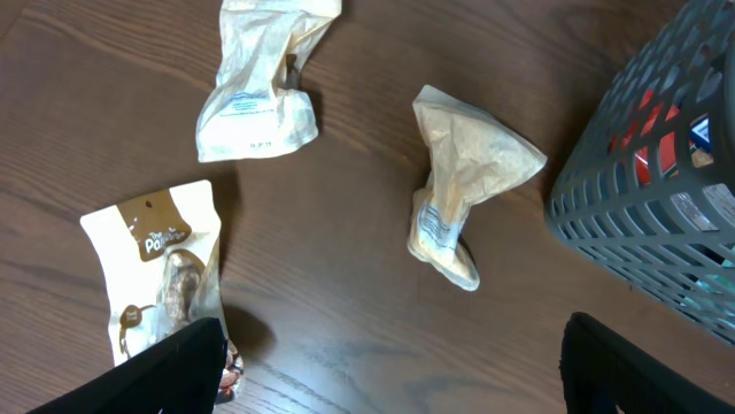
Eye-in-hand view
If a tool sweeps the cream packet at (486, 160) leftward in the camera image, does the cream packet at (486, 160) get closer to the tan packet at (154, 234)?
yes
Moving the tan packet at (154, 234) only sideways to close the gap with the cream packet at (486, 160), does it go right or left?
right
To slide the white pouch at (256, 124) to the horizontal centre of the photo, which way should it move, left or right?
right
Someone sees this photo reflected in a mirror. Which half, left or right, should they look at to find the white pouch at (256, 124)?
right
